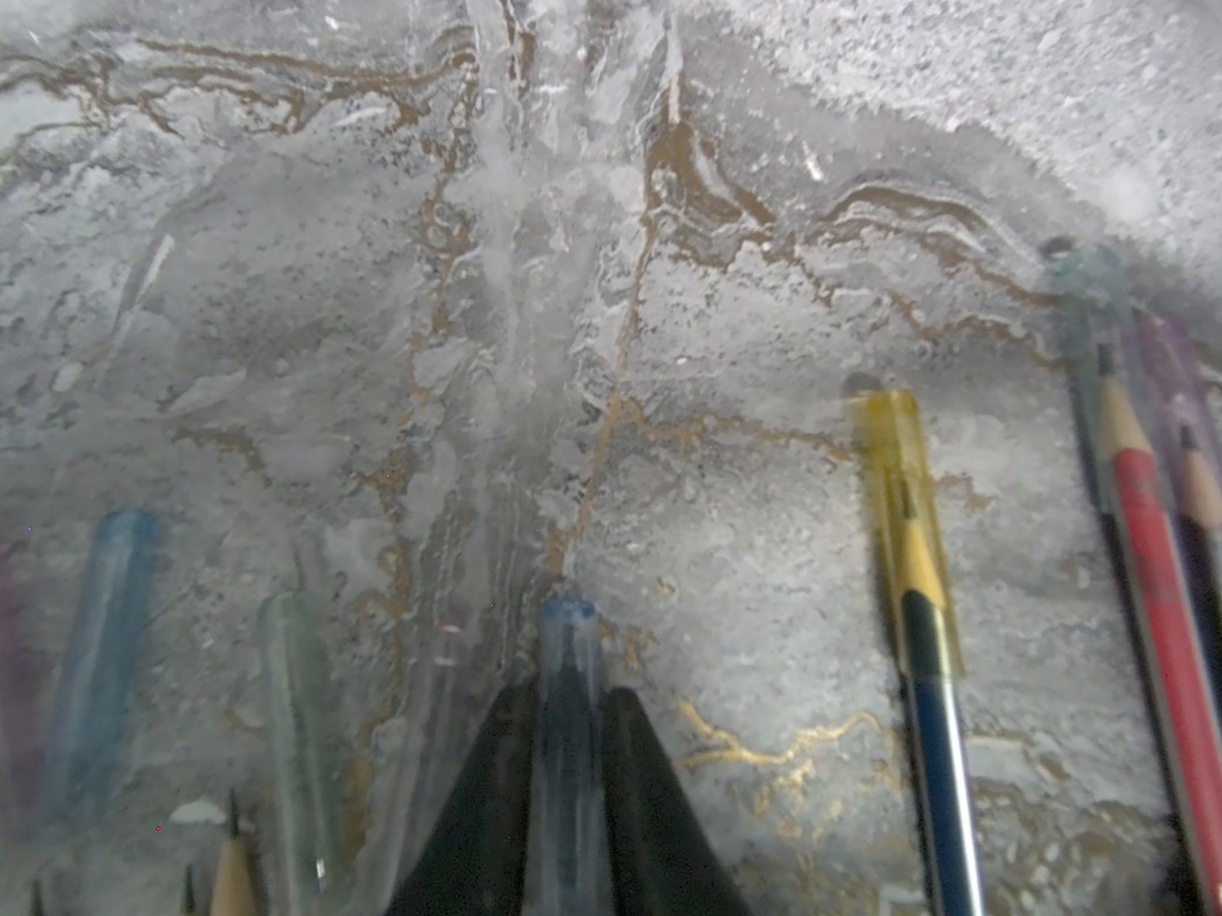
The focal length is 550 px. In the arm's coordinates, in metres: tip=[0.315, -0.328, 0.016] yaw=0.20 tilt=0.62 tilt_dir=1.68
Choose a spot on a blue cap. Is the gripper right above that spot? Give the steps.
Blue cap: at (565, 631)
Spot straight below the gripper: (571, 726)
Offset right in the picture ≈ -0.001 m
Offset up in the picture ≈ 0.015 m
Picture right, in the arm's axes = (cos(yaw), sin(yaw)) = (cos(0.20), sin(0.20)) = (0.980, 0.199)
Picture up, in the arm's axes = (-sin(yaw), cos(yaw)) = (-0.199, 0.980)
Move = offset right × picture right + offset up × picture up = -0.001 × (0.980, 0.199) + 0.015 × (-0.199, 0.980) = (-0.004, 0.015) m
Goal = tip + move = (0.315, -0.328) + (-0.004, 0.015) = (0.311, -0.313) m
Distance to move = √((-0.004)² + 0.015²) = 0.016 m
Lined up (within 0.02 m)? 0.016 < 0.02, so yes
